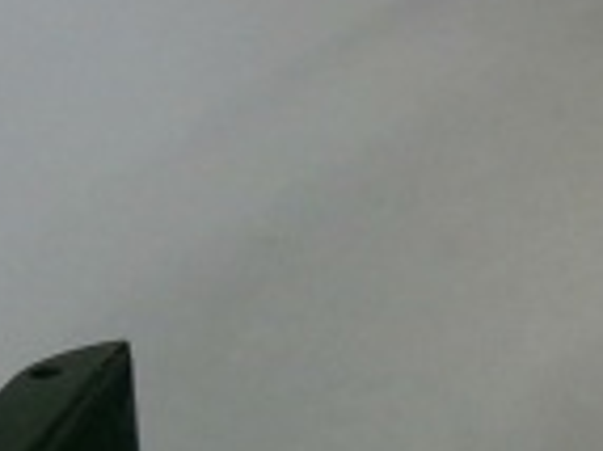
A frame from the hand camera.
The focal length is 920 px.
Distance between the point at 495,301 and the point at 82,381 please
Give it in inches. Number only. 3.7
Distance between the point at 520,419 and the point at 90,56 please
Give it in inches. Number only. 5.0
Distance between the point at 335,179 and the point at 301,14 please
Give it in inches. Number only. 1.9
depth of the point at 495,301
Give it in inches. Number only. 6.5
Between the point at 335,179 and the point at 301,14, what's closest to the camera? point at 335,179
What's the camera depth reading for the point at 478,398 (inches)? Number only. 6.1
